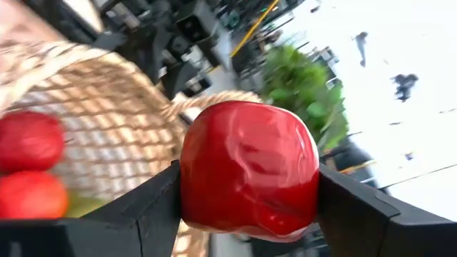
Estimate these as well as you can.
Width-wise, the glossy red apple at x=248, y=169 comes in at 5.5 cm.
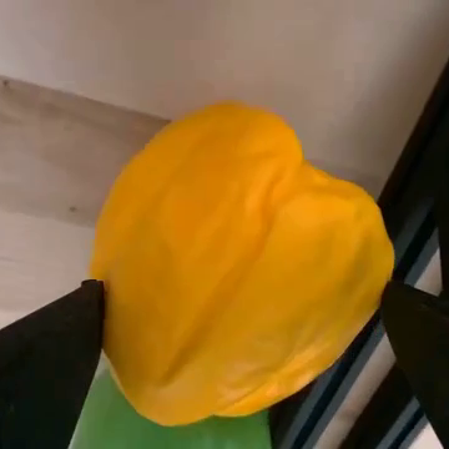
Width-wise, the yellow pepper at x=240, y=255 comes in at 7.7 cm.
